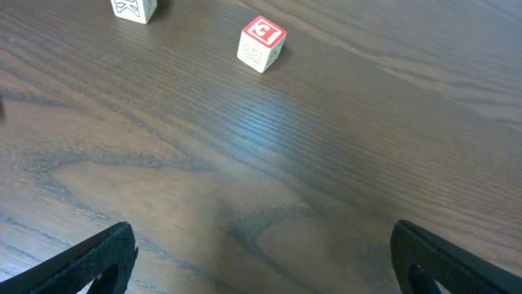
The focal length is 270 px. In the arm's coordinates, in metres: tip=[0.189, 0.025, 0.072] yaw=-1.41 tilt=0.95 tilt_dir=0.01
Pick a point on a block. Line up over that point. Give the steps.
Block: pixel (263, 36)
Going straight down, the gripper lands at: (230, 263)
Gap right in the picture ~ 0.014 m
Gap up in the picture ~ 0.171 m
Picture right, in the arm's axes = (cos(yaw), sin(yaw)) = (cos(-1.41), sin(-1.41)) = (0.160, -0.987)
Picture up, in the arm's axes = (-sin(yaw), cos(yaw)) = (0.987, 0.160)
Move = gap right * picture right + gap up * picture up = 0.014 * (0.160, -0.987) + 0.171 * (0.987, 0.160) = (0.171, 0.014) m
Target = tip + move = (0.189, 0.025) + (0.171, 0.014) = (0.360, 0.039) m
Length of the move = sqrt(0.171**2 + 0.014**2) = 0.172 m
Already lined up (within 0.02 m)? 0.172 >= 0.02, so no
